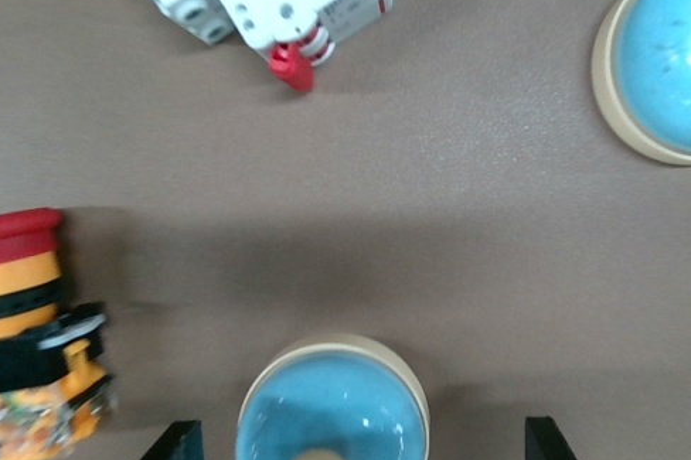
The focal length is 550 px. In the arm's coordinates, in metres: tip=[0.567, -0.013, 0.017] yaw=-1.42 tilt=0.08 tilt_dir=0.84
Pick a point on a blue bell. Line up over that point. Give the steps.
Blue bell: at (333, 459)
Going straight down, the gripper lands at: (363, 429)
Gap right in the picture ≈ -0.008 m
Gap up in the picture ≈ -0.004 m
Picture right, in the arm's axes = (cos(yaw), sin(yaw)) = (cos(-1.42), sin(-1.42)) = (0.150, -0.989)
Picture up, in the arm's axes = (-sin(yaw), cos(yaw)) = (0.989, 0.150)
Move = gap right × picture right + gap up × picture up = -0.008 × (0.150, -0.989) + (-0.004) × (0.989, 0.150) = (-0.005, 0.007) m
New position = tip + move = (0.567, -0.013) + (-0.005, 0.007) = (0.562, -0.006) m
Distance to move = √((-0.005)² + 0.007²) = 0.009 m
Lined up before the move (within 0.02 m)? 0.009 < 0.02, so yes
